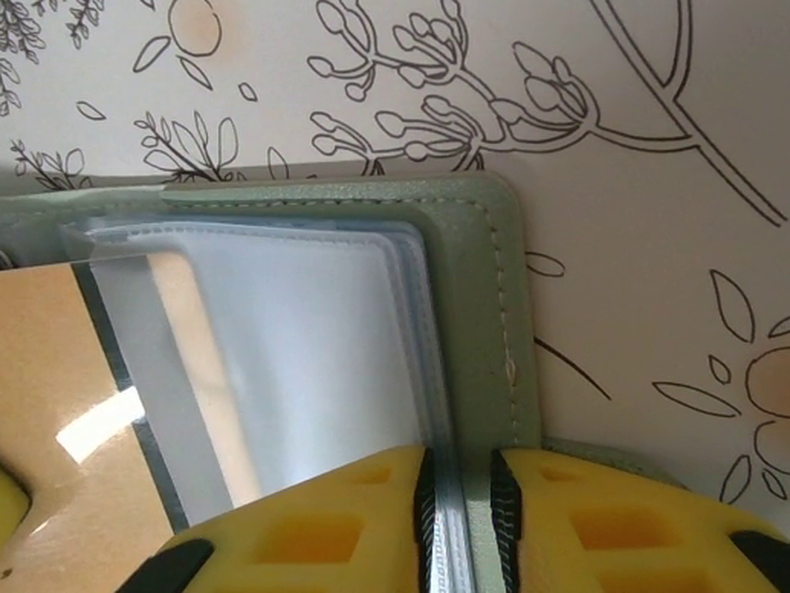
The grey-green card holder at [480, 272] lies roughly 3.4 centimetres from the fingertips.
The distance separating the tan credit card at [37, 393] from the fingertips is 7.5 centimetres.
